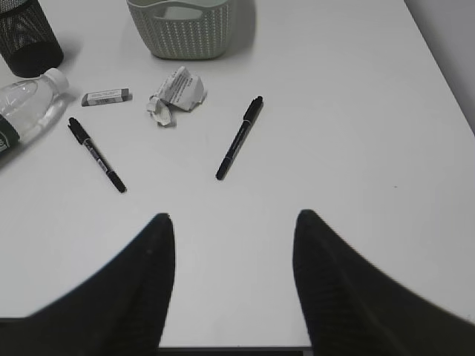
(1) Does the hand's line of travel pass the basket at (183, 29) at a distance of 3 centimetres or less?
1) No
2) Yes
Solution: 1
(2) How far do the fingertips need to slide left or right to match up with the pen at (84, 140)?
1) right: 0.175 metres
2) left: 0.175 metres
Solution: 2
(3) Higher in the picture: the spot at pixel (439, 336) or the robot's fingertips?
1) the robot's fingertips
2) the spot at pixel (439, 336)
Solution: 1
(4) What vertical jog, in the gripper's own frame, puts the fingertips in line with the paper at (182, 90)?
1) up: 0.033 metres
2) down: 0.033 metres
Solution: 2
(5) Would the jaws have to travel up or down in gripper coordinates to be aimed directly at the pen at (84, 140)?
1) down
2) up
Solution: 1
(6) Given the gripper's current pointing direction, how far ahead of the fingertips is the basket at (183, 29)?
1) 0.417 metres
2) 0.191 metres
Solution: 1
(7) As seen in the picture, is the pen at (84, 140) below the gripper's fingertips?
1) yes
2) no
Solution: 2
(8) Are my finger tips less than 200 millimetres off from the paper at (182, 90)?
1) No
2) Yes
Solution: 1
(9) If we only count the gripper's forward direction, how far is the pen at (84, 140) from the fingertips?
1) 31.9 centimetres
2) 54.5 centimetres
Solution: 1
